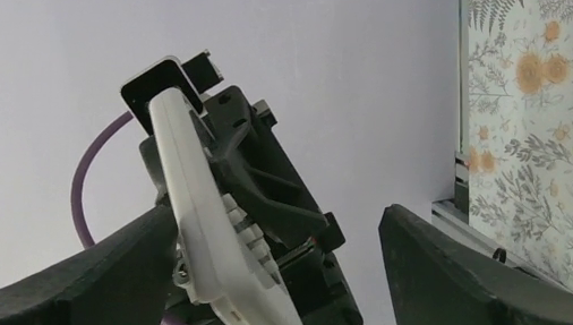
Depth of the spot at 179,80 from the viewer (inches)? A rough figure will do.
12 inches
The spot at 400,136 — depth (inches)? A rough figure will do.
30 inches
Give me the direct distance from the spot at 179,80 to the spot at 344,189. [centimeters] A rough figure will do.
50 centimeters
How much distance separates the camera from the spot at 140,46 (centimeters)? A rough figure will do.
66 centimeters
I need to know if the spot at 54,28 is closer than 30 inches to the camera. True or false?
True
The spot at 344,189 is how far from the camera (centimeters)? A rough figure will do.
77 centimeters
